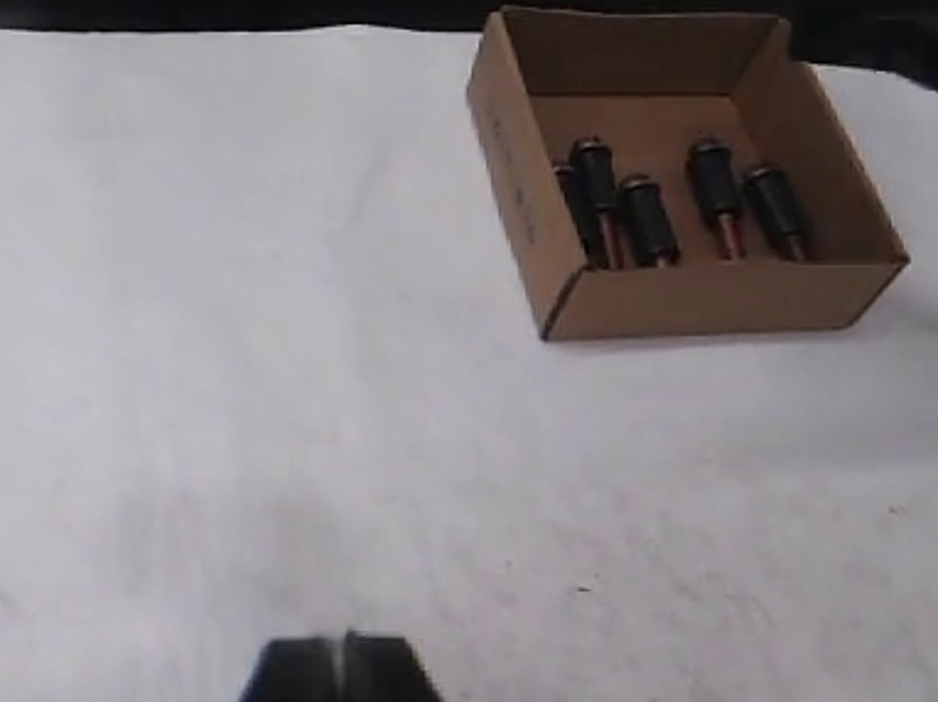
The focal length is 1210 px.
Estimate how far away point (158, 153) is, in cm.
55.2
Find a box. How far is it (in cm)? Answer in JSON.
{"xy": [651, 84], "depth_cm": 60.8}
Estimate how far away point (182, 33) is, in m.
0.600
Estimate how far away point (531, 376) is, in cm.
51.2
